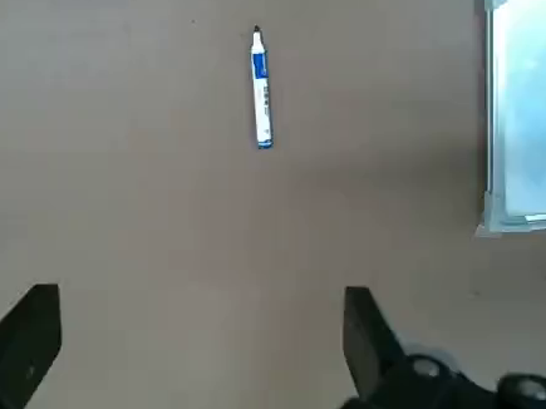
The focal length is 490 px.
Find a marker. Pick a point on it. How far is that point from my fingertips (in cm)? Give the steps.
Where the fingertips would meet: at (204, 294), depth ~ 15.6 cm
Marker: at (262, 92), depth ~ 54.4 cm
Forward = object depth - fingertip depth = 54.4 - 15.6 = 38.8 cm
Right of the fingertips ~ 4.4 cm
Down from the fingertips ~ -10.0 cm
Distance = sqrt(forward**2 + right**2 + down**2) = sqrt(38.8**2 + 4.4**2 + (-10.0)**2) = 40.3 cm
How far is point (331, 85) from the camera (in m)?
0.55
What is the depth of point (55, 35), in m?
0.56
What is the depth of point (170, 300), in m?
0.60
